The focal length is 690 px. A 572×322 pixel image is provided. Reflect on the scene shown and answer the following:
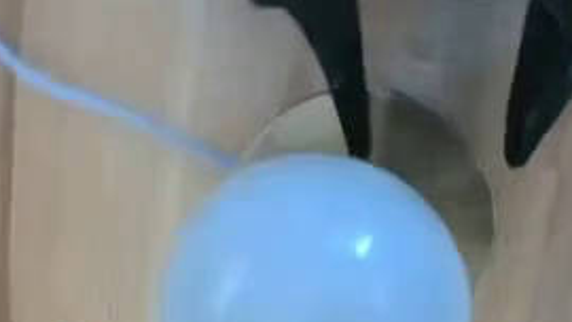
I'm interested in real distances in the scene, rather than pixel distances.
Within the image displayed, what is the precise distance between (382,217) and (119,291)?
0.181 m

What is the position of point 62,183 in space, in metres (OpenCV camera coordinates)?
(-0.092, 0.010, 0.280)

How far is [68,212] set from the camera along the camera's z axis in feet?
0.921

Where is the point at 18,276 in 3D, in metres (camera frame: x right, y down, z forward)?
(-0.115, 0.050, 0.286)

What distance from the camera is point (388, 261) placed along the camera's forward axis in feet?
0.405

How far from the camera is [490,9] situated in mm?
255

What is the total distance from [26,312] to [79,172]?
0.219ft

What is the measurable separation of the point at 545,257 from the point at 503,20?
0.087 meters

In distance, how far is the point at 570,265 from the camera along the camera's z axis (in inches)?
9.97

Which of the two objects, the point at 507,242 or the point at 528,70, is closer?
the point at 528,70

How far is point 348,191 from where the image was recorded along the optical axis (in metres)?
0.130

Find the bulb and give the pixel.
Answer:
(314, 301)

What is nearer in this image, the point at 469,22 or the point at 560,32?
the point at 560,32

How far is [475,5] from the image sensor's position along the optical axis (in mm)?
255

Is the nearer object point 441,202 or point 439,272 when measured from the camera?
point 439,272

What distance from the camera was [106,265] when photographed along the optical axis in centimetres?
28.0

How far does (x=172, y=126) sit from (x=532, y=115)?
5.20 inches

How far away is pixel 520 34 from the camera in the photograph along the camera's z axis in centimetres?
25.4
